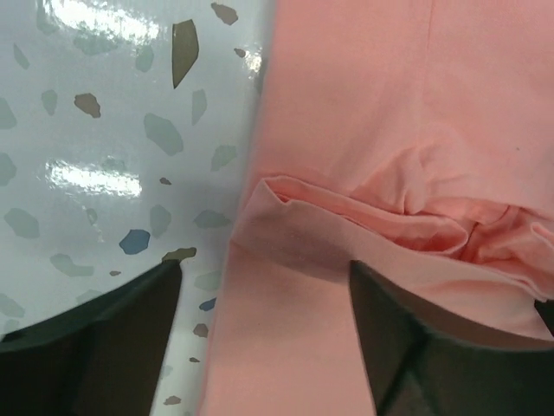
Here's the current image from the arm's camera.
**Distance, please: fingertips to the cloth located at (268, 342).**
5.2cm

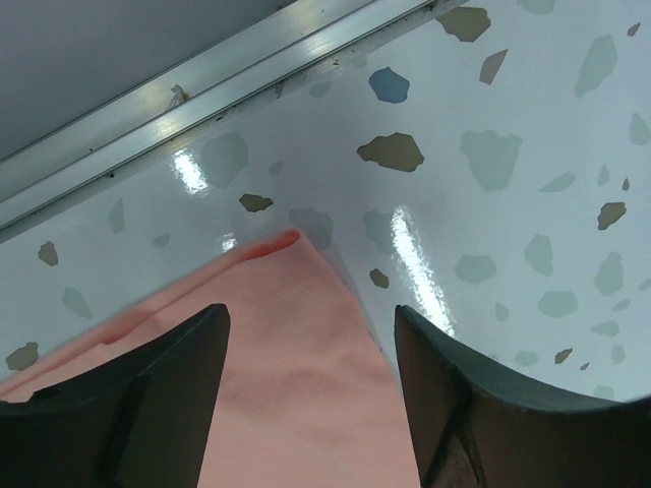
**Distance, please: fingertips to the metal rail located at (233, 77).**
10.3cm

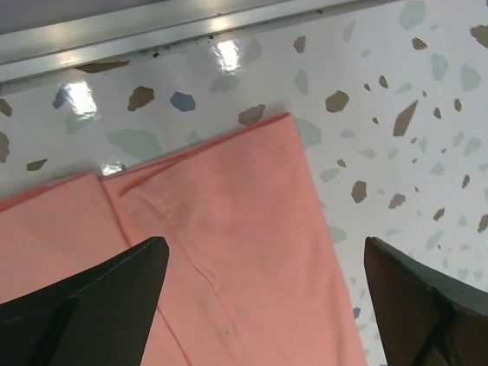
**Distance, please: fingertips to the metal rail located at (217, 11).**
16.2cm

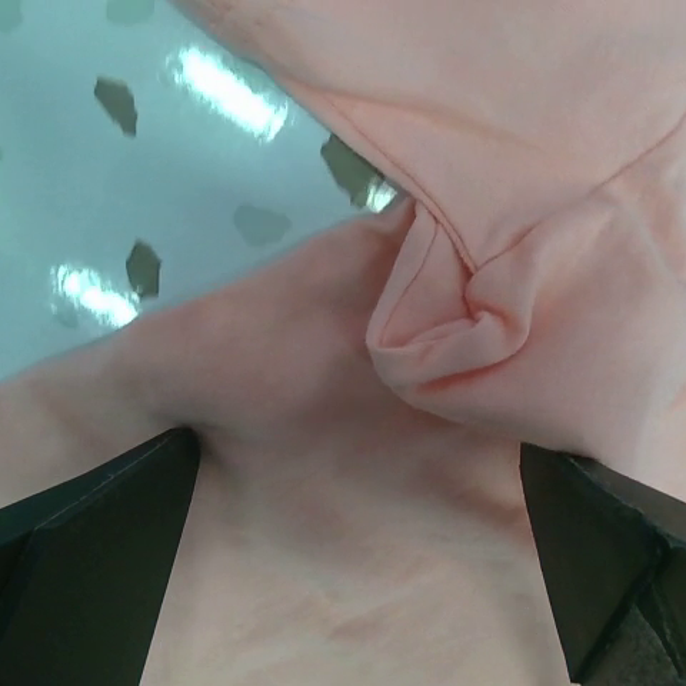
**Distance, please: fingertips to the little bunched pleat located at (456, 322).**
4.2cm

